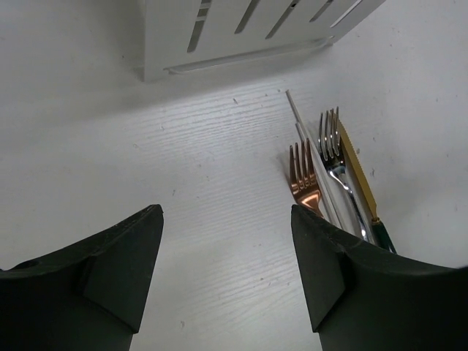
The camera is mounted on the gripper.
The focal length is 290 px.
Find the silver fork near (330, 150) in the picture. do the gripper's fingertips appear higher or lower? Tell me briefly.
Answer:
In the picture, the gripper's fingertips appear lower than the silver fork near (330, 150).
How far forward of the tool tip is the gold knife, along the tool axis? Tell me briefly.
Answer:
2.0 inches in the pointing direction.
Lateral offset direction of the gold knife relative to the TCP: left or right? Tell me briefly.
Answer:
Easy: right.
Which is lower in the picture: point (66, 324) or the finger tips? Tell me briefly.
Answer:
In the picture, point (66, 324) appears lower than the finger tips.
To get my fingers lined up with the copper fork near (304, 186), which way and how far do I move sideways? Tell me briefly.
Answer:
2.6 inches right, approximately.
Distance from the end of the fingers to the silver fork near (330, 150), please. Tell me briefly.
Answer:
Close to 6.2 inches.
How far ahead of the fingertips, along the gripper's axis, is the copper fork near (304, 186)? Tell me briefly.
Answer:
Around 2.9 inches forward.
